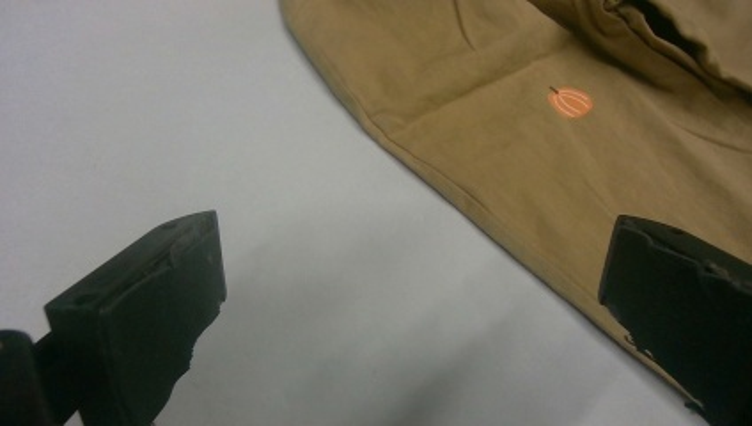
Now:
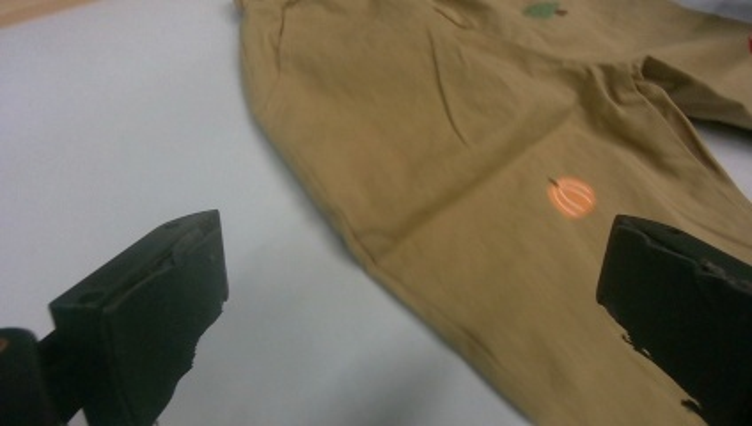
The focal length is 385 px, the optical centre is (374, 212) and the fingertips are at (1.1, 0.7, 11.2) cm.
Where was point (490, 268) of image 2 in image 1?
[489, 147]
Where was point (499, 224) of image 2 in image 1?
[500, 116]
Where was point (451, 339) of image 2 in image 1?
[450, 194]
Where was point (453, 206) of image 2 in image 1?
[459, 98]
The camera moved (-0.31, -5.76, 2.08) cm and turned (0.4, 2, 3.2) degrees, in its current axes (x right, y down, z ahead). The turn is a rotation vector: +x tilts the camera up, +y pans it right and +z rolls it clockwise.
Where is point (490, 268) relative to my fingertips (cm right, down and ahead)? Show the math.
Same point in image 1: (489, 147)
Lens distortion: small
Without the rotation = (489, 147) rotated by (-0.4, -2, -3.2) degrees = (471, 144)
Disparity in y = 144 - 268 = -124 px
Pixels from centre = 144 - 212 = -68 px
Depth = (focal length * move down - pixels from centre * move ahead) / disparity = (385 * (-5.76) - (-68) * 2.08) / (-124) = (-2217.6 - (-141.44)) / (-124) = -2076.16 / (-124) = 16.7 cm
Right of the camera = (x - centre x) * depth / focal length = (490 - 374) * 16.7 / 385 = 5.0 cm
Down from the camera = (y - centre y) * depth / focal length = (268 - 212) * 16.7 / 385 = 2.4 cm
From the fingertips = (right, down, depth) - fingertips = (5.0, 2.4, 16.7) - (1.1, 0.7, 11.2) = (3.9, 1.7, 5.5) cm
Is that point where the fingertips would close? no
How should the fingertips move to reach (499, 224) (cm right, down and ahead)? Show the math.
Same point in image 1: (500, 116)
Lens distortion: small
Without the rotation = (500, 116) rotated by (-0.4, -2, -3.2) degrees = (480, 113)
Disparity in y = 113 - 224 = -111 px
Pixels from centre = 113 - 212 = -99 px
Depth = (focal length * move down - pixels from centre * move ahead) / disparity = (385 * (-5.76) - (-99) * 2.08) / (-111) = (-2217.6 - (-205.92)) / (-111) = -2011.68 / (-111) = 18.1 cm
Right of the camera = (x - centre x) * depth / focal length = (499 - 374) * 18.1 / 385 = 5.9 cm
Down from the camera = (y - centre y) * depth / focal length = (224 - 212) * 18.1 / 385 = 0.6 cm
From the fingertips = (right, down, depth) - fingertips = (5.9, 0.6, 18.1) - (1.1, 0.7, 11.2) = (4.8, -0.1, 6.9) cm
Is that point where the fingertips would close? no
